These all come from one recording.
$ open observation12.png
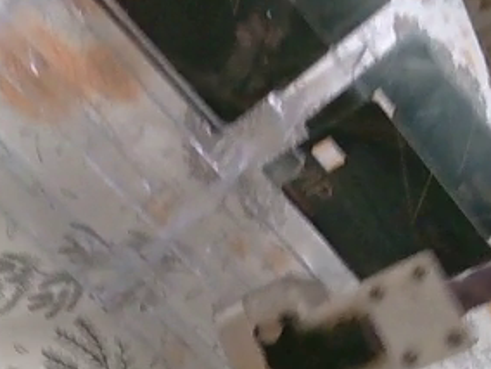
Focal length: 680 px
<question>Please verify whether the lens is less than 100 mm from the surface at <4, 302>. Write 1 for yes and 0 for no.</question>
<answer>0</answer>
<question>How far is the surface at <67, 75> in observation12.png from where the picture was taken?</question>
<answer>about 284 mm</answer>
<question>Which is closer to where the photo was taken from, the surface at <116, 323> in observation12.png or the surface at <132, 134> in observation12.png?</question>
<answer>the surface at <116, 323> in observation12.png</answer>
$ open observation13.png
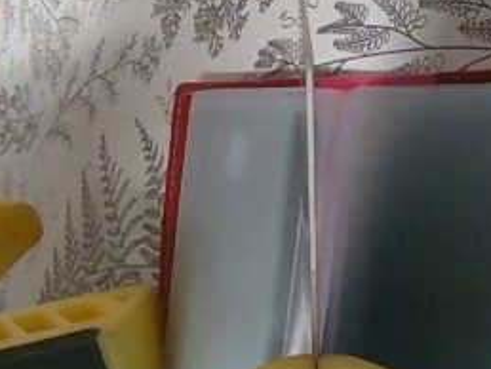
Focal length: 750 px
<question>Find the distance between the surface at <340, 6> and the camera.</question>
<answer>about 169 mm</answer>
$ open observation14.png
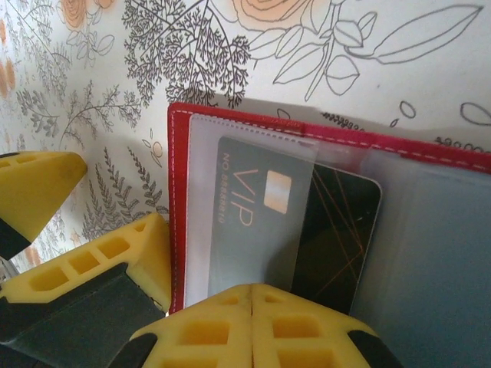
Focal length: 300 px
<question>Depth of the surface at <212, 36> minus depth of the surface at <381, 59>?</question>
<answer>about 35 mm</answer>
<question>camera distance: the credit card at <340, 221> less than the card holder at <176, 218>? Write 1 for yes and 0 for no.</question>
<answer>1</answer>
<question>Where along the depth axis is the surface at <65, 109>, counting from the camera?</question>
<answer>about 209 mm</answer>
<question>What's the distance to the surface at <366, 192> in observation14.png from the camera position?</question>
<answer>about 74 mm</answer>
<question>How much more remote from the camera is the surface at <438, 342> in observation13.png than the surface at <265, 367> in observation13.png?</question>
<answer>about 31 mm</answer>
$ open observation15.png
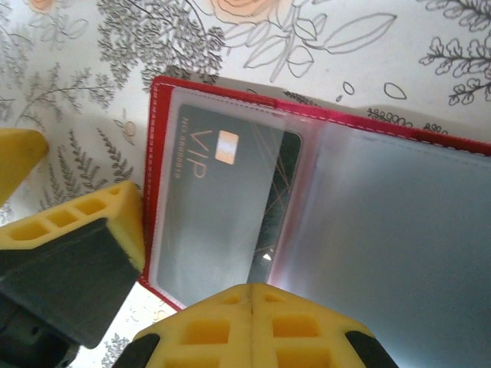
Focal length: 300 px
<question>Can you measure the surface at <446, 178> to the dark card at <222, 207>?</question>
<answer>about 76 mm</answer>
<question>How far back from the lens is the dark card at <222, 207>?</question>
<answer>about 121 mm</answer>
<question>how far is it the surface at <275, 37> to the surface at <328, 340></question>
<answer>about 92 mm</answer>
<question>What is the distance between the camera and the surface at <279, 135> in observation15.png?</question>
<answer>about 104 mm</answer>
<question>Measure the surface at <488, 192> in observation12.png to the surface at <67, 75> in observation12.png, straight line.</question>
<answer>about 177 mm</answer>
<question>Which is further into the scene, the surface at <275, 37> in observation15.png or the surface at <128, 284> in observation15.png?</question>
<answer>the surface at <128, 284> in observation15.png</answer>
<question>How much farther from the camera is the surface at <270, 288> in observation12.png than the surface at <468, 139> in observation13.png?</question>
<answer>36 mm</answer>
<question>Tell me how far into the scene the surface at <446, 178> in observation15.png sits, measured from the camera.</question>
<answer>about 79 mm</answer>
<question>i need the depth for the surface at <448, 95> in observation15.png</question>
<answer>about 79 mm</answer>
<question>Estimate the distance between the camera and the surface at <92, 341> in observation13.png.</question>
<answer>about 177 mm</answer>
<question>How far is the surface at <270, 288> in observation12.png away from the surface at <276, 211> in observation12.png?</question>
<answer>about 198 mm</answer>
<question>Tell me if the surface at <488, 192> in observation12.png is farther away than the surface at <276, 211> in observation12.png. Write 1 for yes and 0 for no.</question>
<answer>0</answer>
